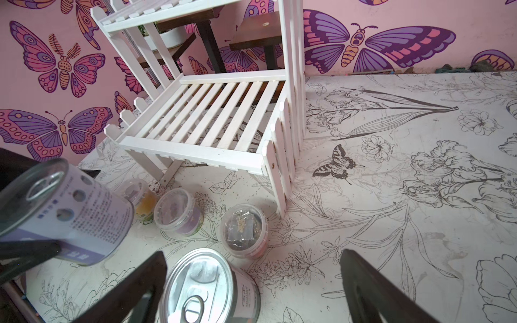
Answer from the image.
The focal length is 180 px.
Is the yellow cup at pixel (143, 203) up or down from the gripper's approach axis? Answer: Down
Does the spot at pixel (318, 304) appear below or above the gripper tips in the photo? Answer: Below
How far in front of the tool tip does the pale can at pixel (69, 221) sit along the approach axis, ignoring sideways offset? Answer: 2.3 inches
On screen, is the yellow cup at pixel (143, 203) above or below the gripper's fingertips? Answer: Above
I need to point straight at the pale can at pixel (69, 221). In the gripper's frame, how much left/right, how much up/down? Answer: Left by 6.6 inches, then down by 1.3 inches
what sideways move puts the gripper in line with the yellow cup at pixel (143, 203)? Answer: Left by 8.6 inches
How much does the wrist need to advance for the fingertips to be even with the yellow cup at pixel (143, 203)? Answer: 8.6 inches
